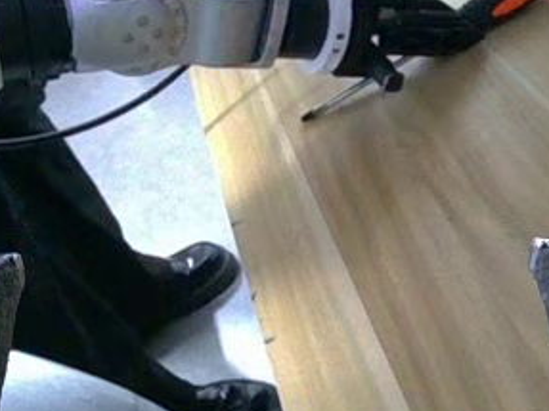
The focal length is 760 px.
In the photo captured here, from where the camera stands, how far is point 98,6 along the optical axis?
0.40 meters

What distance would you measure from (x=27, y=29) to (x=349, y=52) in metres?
0.19

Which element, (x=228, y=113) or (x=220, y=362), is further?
(x=220, y=362)

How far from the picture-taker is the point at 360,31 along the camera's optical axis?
0.47 metres

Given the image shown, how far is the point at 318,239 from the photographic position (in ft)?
1.43

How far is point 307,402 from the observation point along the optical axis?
359 mm

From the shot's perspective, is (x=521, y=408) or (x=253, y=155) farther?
(x=253, y=155)

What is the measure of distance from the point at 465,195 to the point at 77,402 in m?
0.25

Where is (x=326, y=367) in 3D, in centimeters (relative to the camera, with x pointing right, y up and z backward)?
(2.5, -7.9, -36.9)

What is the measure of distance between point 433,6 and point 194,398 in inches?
29.40

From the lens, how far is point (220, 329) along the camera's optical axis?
4.218 ft

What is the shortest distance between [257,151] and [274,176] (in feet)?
0.11

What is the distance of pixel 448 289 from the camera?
37.0cm

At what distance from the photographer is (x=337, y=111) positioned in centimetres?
50.8

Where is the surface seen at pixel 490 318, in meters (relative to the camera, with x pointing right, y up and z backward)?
(0.097, -0.051, -0.350)

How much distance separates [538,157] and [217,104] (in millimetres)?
257

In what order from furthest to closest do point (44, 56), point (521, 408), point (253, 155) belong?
point (253, 155) > point (44, 56) > point (521, 408)

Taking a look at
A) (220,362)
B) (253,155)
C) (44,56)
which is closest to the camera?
(44,56)

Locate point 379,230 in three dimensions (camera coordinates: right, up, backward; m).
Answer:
(0.057, -0.014, -0.418)

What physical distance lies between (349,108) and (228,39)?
0.10 meters

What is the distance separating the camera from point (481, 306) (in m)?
0.36

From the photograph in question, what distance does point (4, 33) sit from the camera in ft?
1.27

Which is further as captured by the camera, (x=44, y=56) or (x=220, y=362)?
(x=220, y=362)
